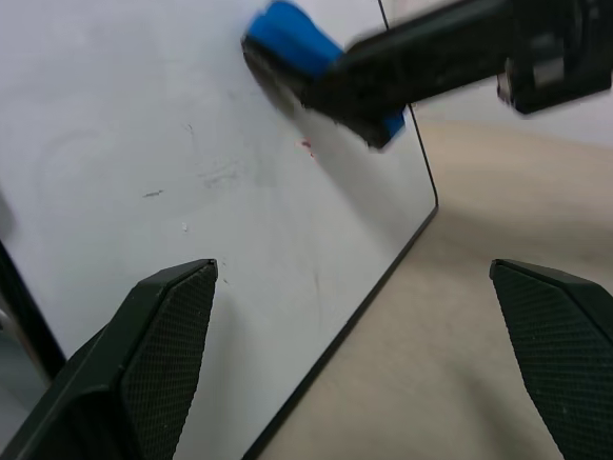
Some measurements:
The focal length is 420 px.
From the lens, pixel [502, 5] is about 12.2 cm away.
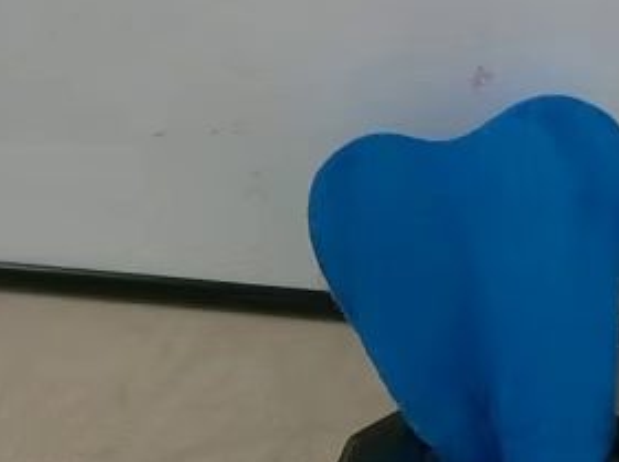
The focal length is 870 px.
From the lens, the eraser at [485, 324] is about 8.6 cm away.
